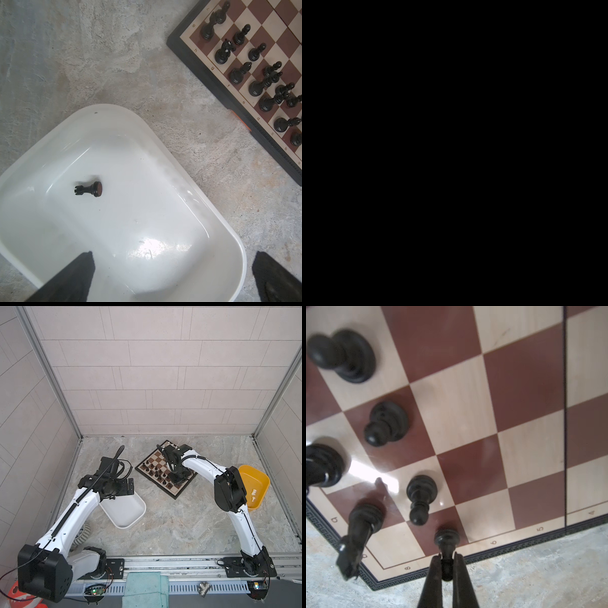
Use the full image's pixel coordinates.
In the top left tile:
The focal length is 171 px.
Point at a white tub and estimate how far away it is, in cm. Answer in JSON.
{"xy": [239, 244], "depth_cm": 18.8}
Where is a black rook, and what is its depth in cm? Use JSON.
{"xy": [89, 189], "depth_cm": 21.0}
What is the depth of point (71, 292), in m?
0.07
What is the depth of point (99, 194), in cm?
21.4
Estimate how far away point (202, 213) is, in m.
0.25
